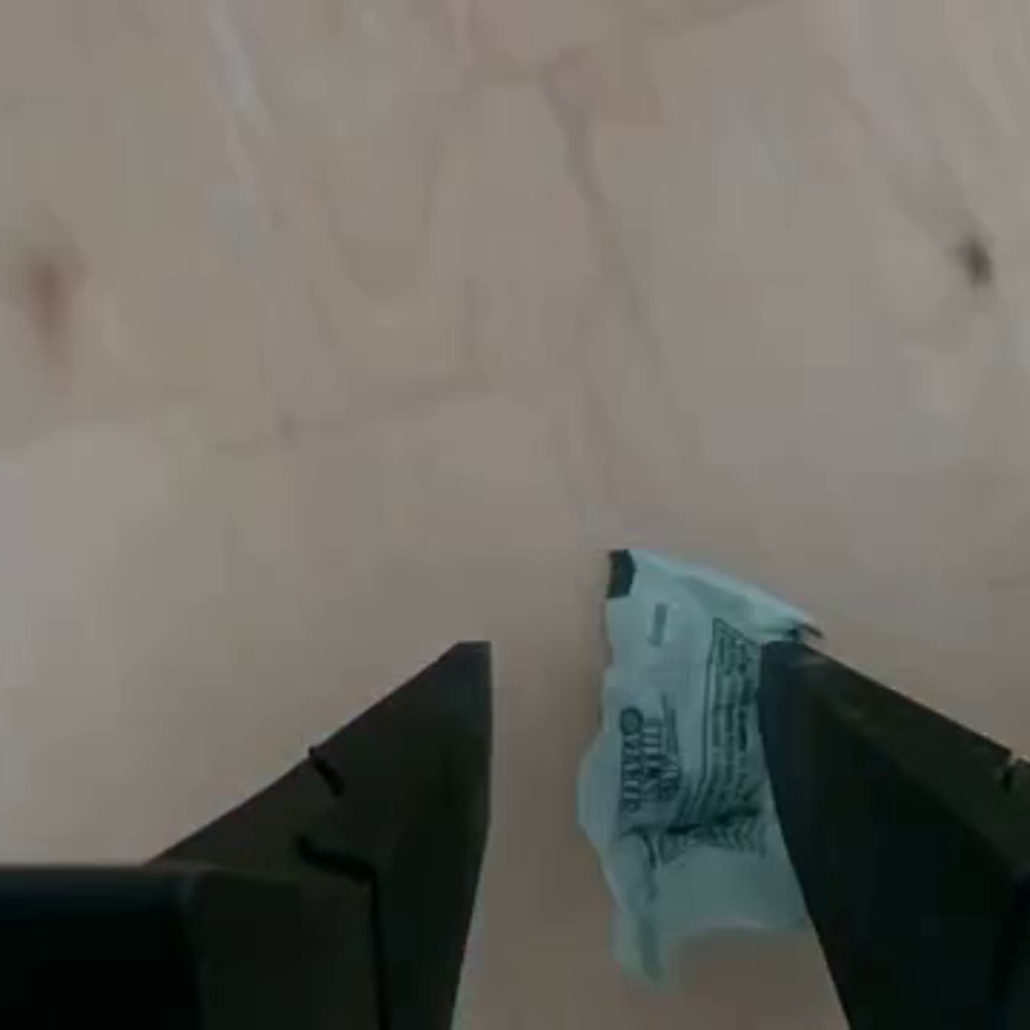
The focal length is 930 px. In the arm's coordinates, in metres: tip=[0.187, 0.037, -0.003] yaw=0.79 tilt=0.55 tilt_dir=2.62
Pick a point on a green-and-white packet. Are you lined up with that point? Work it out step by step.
Green-and-white packet: pixel (688, 759)
Going straight down, the gripper lands at: (626, 676)
Error right in the picture ≈ 0.008 m
Error up in the picture ≈ -0.011 m
Picture right, in the arm's axes = (cos(yaw), sin(yaw)) = (cos(0.79), sin(0.79)) = (0.704, 0.710)
Picture up, in the arm's axes = (-sin(yaw), cos(yaw)) = (-0.710, 0.704)
Move = error right * picture right + error up * picture up = 0.008 * (0.704, 0.710) + (-0.011) * (-0.710, 0.704) = (0.013, -0.002) m
Goal = tip + move = (0.187, 0.037) + (0.013, -0.002) = (0.200, 0.035) m
Distance to move = sqrt(0.013^2 + (-0.002)^2) = 0.013 m
Lined up (within 0.02 m)? 0.013 < 0.02, so yes
